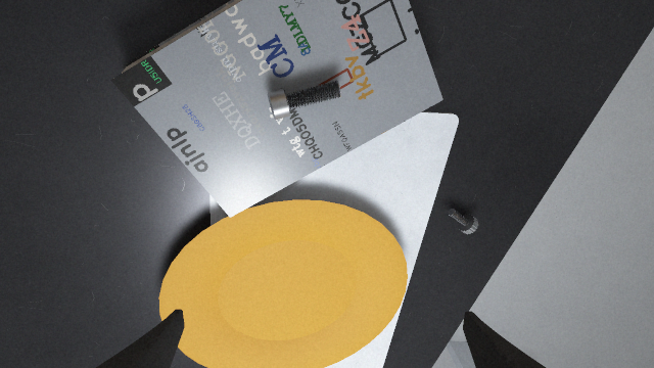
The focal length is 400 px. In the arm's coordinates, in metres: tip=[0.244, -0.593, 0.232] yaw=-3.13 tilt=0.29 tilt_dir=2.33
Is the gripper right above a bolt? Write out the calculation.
Bolt: pixel (301, 97)
Going straight down, the gripper lands at: (279, 134)
Offset right in the picture: about 0.014 m
Offset up in the picture: about 0.032 m
Picture right, in the arm's axes = (cos(yaw), sin(yaw)) = (cos(-3.13), sin(-3.13)) = (-1.000, -0.012)
Picture up, in the arm's axes = (-sin(yaw), cos(yaw)) = (0.012, -1.000)
Move = offset right * picture right + offset up * picture up = 0.014 * (-1.000, -0.012) + 0.032 * (0.012, -1.000) = (-0.014, -0.032) m
Target = tip + move = (0.244, -0.593) + (-0.014, -0.032) = (0.230, -0.625) m
Distance to move = sqrt((-0.014)^2 + (-0.032)^2) = 0.035 m
Lined up (within 0.02 m)? 0.035 >= 0.02, so no
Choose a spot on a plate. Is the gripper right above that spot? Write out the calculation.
Plate: pixel (285, 286)
Going straight down, the gripper lands at: (279, 134)
Offset right in the picture: about -0.001 m
Offset up in the picture: about -0.180 m
Picture right, in the arm's axes = (cos(yaw), sin(yaw)) = (cos(-3.13), sin(-3.13)) = (-1.000, -0.012)
Picture up, in the arm's axes = (-sin(yaw), cos(yaw)) = (0.012, -1.000)
Move = offset right * picture right + offset up * picture up = -0.001 * (-1.000, -0.012) + (-0.180) * (0.012, -1.000) = (-0.001, 0.180) m
Target = tip + move = (0.244, -0.593) + (-0.001, 0.180) = (0.243, -0.413) m
Distance to move = sqrt((-0.001)^2 + 0.180^2) = 0.180 m
Lined up (within 0.02 m)? 0.180 >= 0.02, so no
